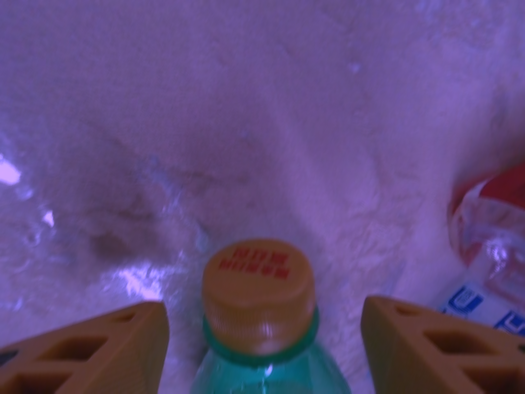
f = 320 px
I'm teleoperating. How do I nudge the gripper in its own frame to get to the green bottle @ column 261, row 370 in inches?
Left 0.0 inches, then down 0.2 inches, then back 0.6 inches.
